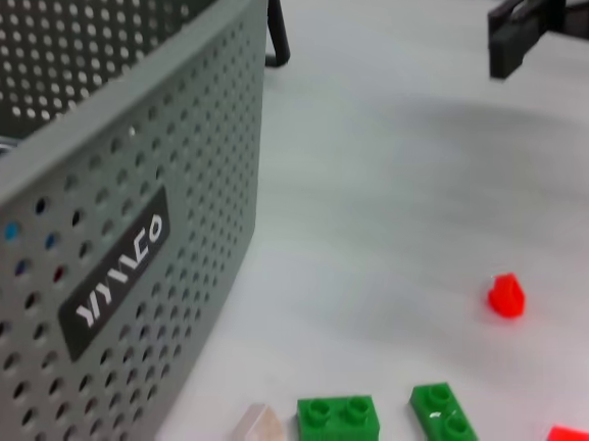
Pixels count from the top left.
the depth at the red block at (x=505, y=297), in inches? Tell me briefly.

Relative to the camera, the red block at (x=505, y=297) sits at a depth of 12.1 inches.

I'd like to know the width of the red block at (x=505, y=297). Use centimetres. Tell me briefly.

For the red block at (x=505, y=297), the width is 1.8 centimetres.

